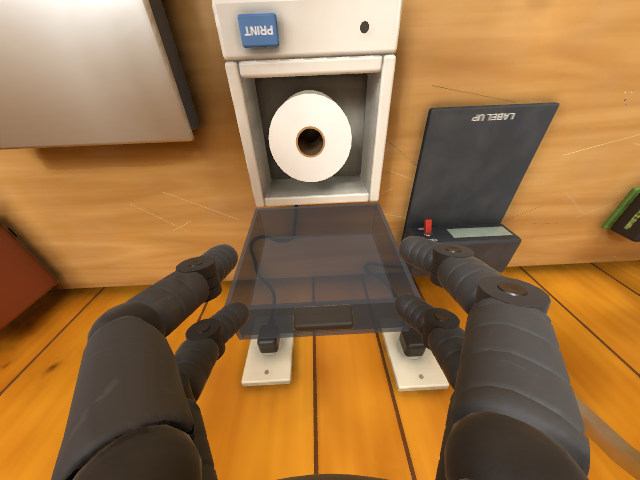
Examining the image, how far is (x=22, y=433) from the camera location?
0.276m

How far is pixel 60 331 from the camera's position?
38.9 centimetres

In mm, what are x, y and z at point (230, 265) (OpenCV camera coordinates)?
(-46, 13, 117)

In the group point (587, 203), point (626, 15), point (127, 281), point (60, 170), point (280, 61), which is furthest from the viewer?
point (127, 281)

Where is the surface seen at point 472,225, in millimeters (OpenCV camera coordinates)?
(249, -24, 373)

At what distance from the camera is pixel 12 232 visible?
1.205ft

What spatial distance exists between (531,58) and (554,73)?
38 millimetres

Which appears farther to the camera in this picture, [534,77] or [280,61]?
[534,77]

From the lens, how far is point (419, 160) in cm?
31.8

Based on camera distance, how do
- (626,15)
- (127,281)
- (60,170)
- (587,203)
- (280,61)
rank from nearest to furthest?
(280,61)
(626,15)
(60,170)
(587,203)
(127,281)

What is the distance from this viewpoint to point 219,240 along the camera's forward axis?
393mm

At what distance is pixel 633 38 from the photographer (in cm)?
25.4

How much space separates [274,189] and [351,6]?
18.3 centimetres

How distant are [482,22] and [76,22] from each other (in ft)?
1.248

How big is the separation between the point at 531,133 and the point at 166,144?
1.572ft

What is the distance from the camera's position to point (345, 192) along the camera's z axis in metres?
0.276

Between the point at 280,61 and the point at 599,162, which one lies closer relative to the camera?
the point at 280,61

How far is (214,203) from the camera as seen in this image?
35.3 centimetres

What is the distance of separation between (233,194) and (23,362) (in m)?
0.409

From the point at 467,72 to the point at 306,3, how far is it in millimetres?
204

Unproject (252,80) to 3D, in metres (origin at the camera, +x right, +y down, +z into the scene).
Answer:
(-0.072, -0.171, 0.245)

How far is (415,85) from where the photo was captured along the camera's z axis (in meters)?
0.273
